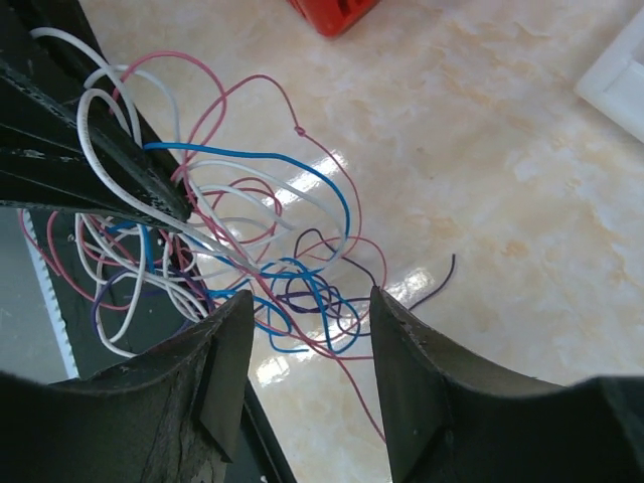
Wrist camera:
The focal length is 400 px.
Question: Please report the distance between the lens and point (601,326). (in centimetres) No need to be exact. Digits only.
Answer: 24

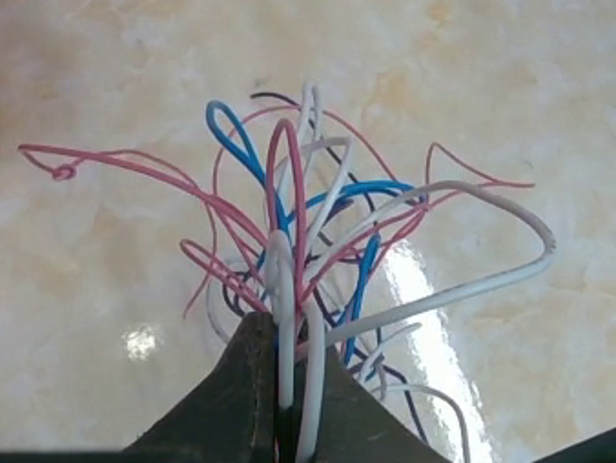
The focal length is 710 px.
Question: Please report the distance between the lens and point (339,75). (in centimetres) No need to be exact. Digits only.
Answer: 33

